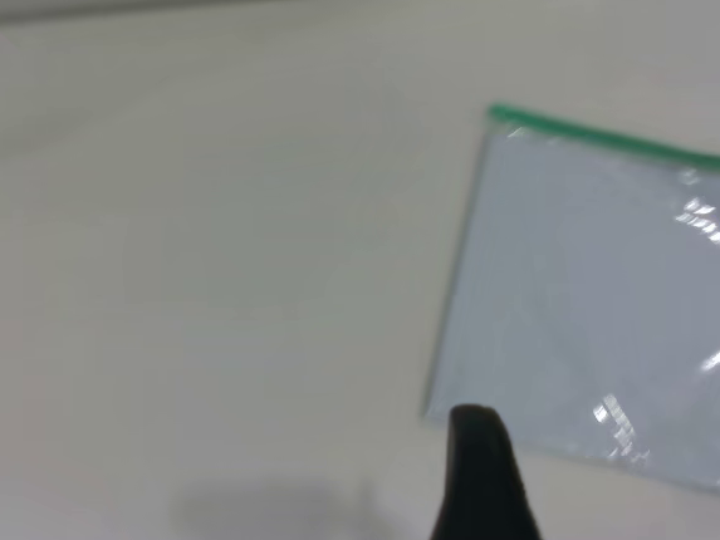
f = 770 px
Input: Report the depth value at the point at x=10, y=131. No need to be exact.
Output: 22 in
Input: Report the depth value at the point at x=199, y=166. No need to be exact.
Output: 22 in
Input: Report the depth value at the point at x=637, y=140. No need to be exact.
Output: 22 in
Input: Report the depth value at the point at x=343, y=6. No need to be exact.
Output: 24 in
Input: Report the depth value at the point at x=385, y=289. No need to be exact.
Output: 21 in
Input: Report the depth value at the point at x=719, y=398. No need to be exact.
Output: 20 in
